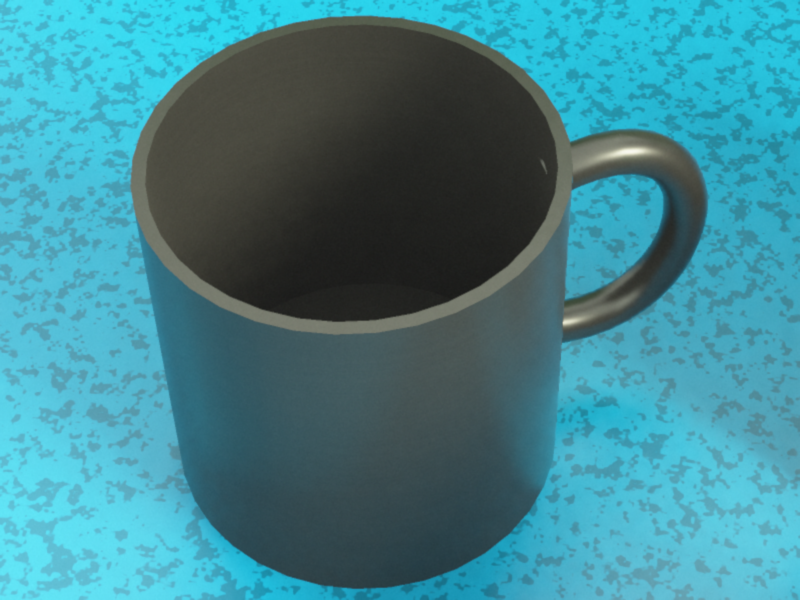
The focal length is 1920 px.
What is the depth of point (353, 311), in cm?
47.7
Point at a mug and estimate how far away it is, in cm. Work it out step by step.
Position in the image: (373, 228)
Endpoints: (207, 519), (504, 56)
Span in the image = sqrt((504 - 207)^2 + (519 - 56)^2) = 550 px
Real span ≈ 12.5 cm
Depth = focal length * real span / span in the image = 1920 * 12.5 / 550 = 43.6 cm
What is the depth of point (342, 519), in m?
0.409
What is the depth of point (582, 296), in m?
0.450
